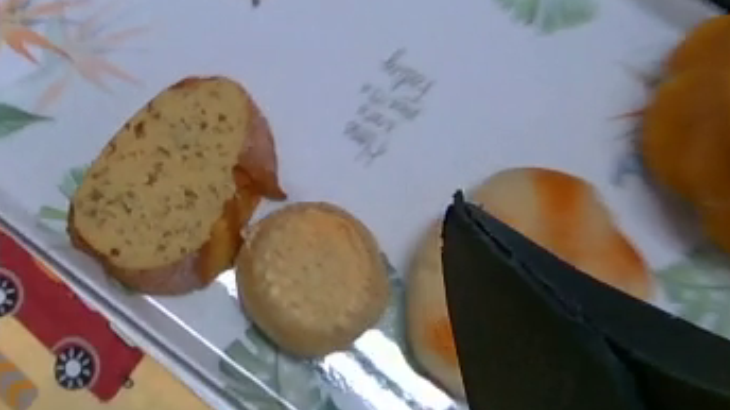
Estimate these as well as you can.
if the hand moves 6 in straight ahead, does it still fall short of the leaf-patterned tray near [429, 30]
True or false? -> true
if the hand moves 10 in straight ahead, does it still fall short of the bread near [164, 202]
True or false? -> false
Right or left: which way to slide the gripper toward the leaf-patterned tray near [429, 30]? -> right
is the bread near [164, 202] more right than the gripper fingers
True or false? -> false
